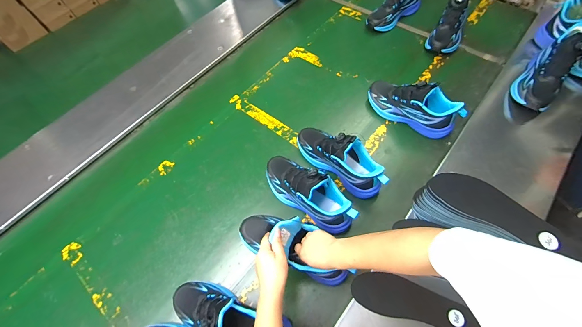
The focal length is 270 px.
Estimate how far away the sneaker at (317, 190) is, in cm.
62.3
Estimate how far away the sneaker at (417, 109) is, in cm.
73.4
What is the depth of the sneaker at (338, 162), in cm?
65.7
